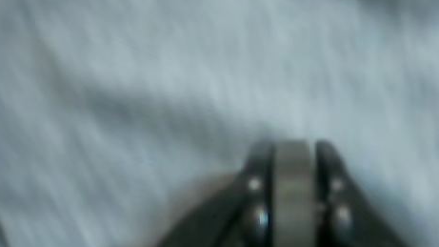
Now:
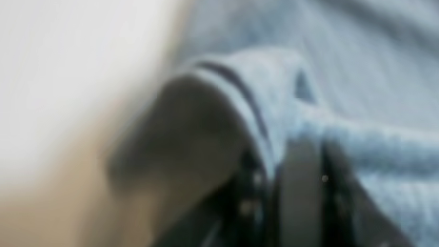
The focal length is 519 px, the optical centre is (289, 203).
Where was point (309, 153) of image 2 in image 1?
on the gripper
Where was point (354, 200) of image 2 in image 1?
on the gripper
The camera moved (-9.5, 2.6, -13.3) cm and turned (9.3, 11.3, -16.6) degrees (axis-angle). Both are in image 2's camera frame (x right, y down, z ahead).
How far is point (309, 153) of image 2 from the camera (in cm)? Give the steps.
Same point in image 1: it moves with the camera, so can't triangulate
Depth ≈ 11.2 cm
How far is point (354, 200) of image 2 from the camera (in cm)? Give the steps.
Same point in image 1: it moves with the camera, so can't triangulate
Depth ≈ 10.0 cm
